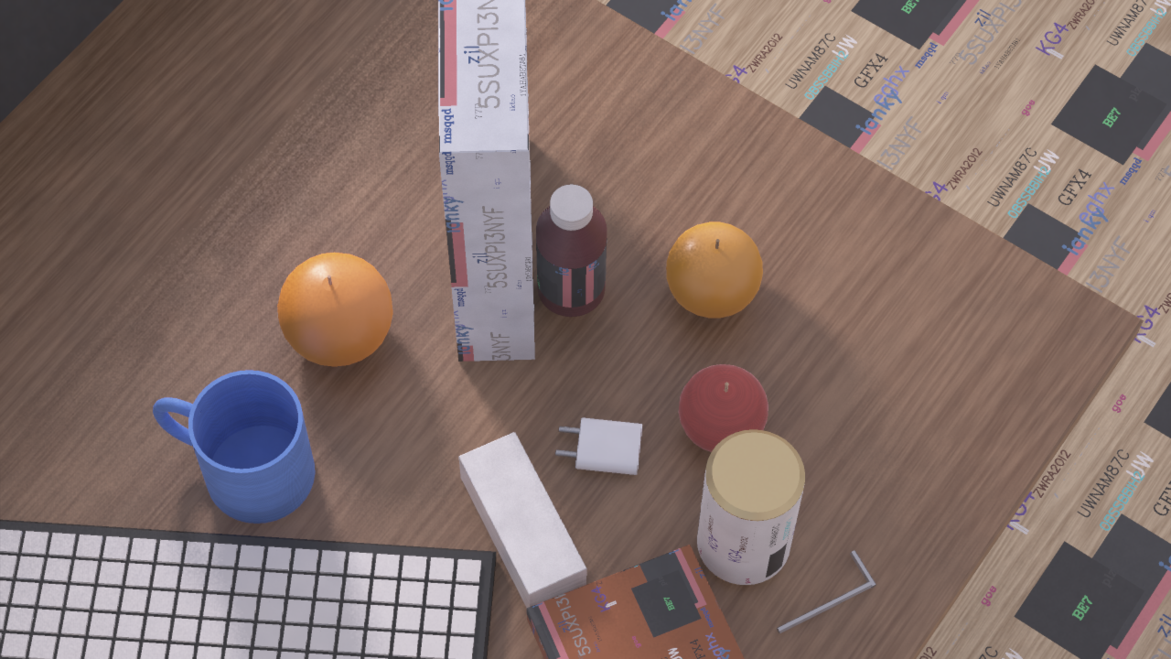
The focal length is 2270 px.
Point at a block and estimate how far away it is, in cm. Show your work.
Position in the image: (521, 520)
Endpoints: (484, 446), (559, 594)
Apparent span = √((559 - 484)² + (594 - 446)²) = 166 px
Actual span ≈ 11.9 cm
Depth = focal length · actual span / apparent span = 2270 · 11.9 / 166 = 162.7 cm
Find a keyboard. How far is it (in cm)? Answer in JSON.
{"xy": [235, 596], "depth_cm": 156.5}
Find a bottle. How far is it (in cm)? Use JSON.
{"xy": [571, 253], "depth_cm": 161.2}
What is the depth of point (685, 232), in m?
1.664
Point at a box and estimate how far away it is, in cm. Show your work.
Position in the image: (487, 176)
Endpoints: (441, 181), (529, 178)
Apparent span = √((529 - 441)² + (181 - 178)²) = 88 px
Actual span ≈ 5.6 cm
Depth = focal length · actual span / apparent span = 2270 · 5.6 / 88 = 144.5 cm
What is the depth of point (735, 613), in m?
1.579
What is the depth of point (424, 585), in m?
1.572
